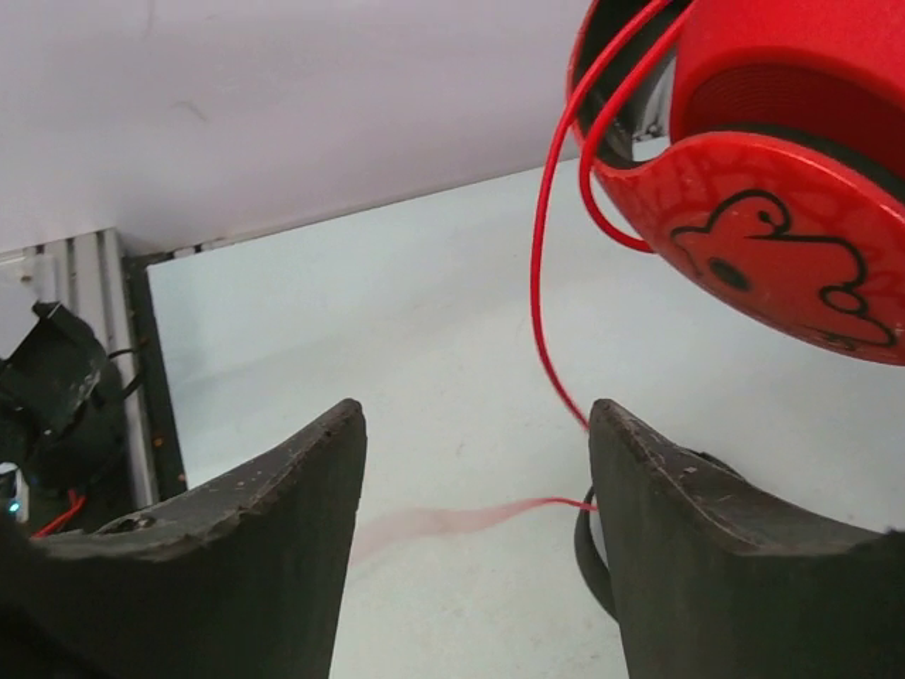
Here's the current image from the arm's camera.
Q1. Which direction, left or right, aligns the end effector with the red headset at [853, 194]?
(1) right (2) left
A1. 1

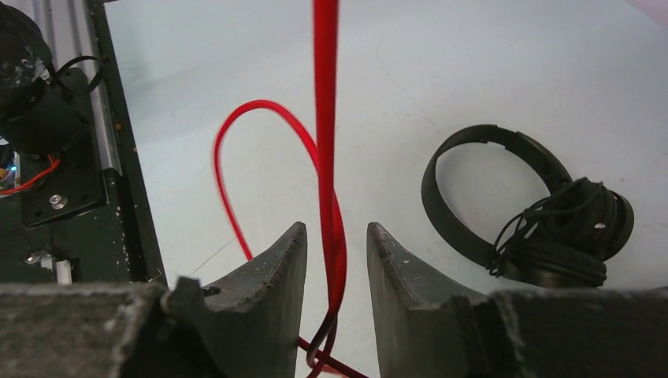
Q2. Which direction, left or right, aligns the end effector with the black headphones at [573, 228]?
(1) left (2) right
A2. 2

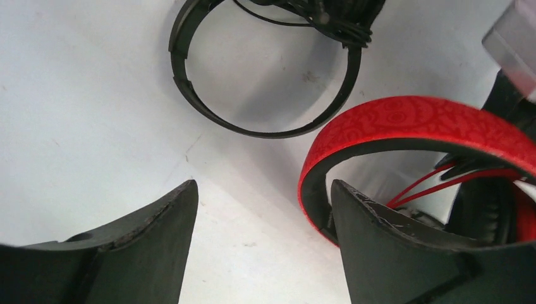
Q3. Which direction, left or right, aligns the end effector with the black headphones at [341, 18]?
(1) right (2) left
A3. 1

